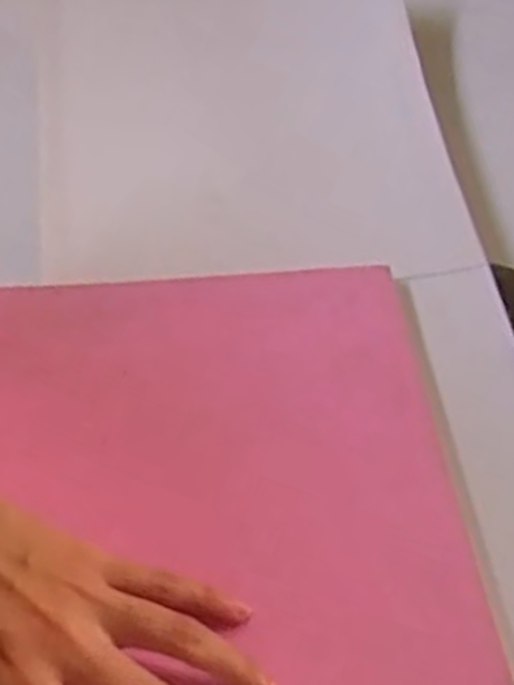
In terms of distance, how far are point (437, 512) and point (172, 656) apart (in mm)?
137

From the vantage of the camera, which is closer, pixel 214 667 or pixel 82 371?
pixel 214 667

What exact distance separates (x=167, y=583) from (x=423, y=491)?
5.00 inches

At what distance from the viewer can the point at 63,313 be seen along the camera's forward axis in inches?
17.21

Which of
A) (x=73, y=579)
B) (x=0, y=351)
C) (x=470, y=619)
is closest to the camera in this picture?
(x=73, y=579)

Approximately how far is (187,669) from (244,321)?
176 millimetres

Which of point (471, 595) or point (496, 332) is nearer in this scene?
point (471, 595)

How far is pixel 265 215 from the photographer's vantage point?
526 millimetres

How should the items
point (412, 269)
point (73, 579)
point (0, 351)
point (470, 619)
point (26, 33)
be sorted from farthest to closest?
point (26, 33)
point (412, 269)
point (0, 351)
point (470, 619)
point (73, 579)

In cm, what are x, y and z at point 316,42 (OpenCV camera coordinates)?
(4.0, -20.1, 59.3)

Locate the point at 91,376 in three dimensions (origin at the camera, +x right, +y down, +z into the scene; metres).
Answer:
(-0.079, 0.016, 0.424)

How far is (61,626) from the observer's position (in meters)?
0.32

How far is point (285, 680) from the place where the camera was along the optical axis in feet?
1.14

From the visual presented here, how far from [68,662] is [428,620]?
0.486 feet

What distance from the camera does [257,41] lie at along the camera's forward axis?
0.60 metres

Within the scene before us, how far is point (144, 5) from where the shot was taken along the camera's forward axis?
61.4cm

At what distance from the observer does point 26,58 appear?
596mm

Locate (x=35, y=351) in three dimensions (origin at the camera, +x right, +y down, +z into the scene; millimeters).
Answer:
(-106, 4, 424)

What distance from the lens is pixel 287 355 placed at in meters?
0.44

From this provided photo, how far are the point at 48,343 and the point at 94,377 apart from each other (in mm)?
28

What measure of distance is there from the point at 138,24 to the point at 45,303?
0.866 ft

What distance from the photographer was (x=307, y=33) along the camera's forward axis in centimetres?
59.8

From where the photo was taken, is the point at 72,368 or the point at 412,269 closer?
the point at 72,368
